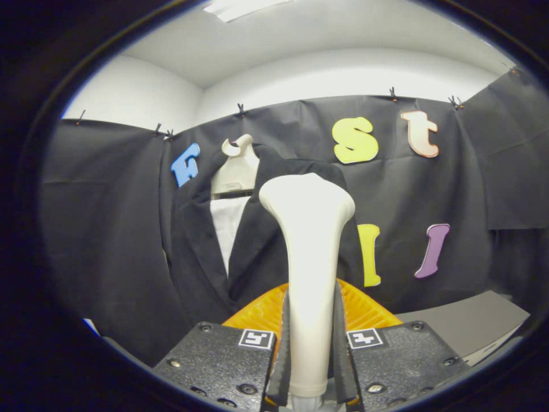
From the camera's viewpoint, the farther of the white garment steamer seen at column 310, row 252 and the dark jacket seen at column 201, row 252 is the dark jacket.
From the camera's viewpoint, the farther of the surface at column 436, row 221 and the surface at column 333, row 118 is the surface at column 333, row 118.
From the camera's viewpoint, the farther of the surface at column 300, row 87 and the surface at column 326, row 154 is the surface at column 300, row 87.
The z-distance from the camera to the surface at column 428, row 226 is 55.9 centimeters.
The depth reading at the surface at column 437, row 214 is 54.4 centimeters.
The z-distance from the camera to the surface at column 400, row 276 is 60.0 centimeters.
